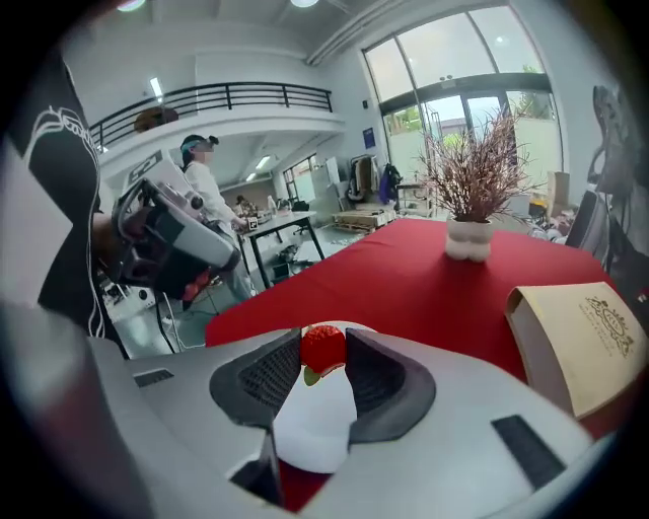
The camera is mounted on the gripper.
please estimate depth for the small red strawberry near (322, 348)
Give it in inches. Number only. 4.0
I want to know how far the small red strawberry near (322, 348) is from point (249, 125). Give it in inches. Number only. 136.5
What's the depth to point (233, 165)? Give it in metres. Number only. 3.616
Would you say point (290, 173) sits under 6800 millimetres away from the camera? yes
